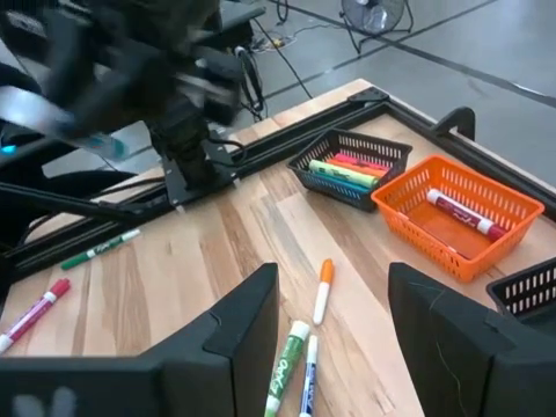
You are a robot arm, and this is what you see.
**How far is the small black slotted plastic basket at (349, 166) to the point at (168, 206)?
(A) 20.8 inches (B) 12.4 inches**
(B) 12.4 inches

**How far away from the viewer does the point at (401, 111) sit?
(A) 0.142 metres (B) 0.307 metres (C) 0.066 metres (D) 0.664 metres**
(D) 0.664 metres

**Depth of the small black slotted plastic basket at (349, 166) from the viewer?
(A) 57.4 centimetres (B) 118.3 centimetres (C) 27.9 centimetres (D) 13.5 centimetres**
(A) 57.4 centimetres

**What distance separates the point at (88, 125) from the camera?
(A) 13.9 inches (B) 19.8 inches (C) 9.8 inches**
(C) 9.8 inches

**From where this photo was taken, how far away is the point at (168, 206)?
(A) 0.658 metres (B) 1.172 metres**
(A) 0.658 metres

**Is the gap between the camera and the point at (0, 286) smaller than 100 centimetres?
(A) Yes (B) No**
(A) Yes

